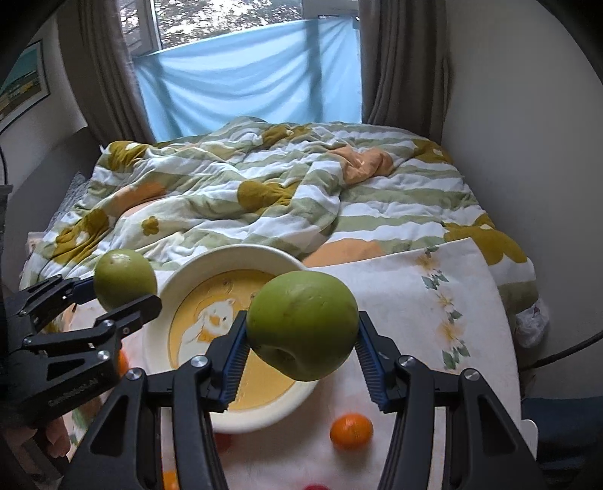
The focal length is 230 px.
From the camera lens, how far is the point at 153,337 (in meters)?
0.205

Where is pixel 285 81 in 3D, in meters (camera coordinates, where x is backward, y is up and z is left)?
(-1.013, 0.982, 0.093)

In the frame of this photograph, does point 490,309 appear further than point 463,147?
No

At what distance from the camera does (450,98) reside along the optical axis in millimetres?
757

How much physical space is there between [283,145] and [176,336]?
2.775 feet

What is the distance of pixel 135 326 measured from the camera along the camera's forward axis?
0.111 meters

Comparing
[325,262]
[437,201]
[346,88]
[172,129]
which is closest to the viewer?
[325,262]

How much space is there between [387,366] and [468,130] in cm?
111.6

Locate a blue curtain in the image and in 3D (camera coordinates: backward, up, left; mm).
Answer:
(249, 98), at (-1078, 915, 302)

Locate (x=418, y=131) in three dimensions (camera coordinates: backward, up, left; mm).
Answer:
(-1034, 705, -650)

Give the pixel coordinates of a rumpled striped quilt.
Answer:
[283, 196]

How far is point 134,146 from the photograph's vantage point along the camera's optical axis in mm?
736

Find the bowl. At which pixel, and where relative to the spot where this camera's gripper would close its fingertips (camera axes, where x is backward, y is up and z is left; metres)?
(276, 391), offset (-0.059, -0.087, 0.024)

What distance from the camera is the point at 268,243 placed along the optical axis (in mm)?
473

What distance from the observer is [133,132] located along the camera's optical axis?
38.34 inches

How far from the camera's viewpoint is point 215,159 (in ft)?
2.484

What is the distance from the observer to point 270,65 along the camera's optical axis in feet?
3.053

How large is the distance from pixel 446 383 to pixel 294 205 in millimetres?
490

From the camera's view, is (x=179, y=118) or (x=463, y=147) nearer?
(x=463, y=147)

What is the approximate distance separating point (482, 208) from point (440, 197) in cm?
34.1
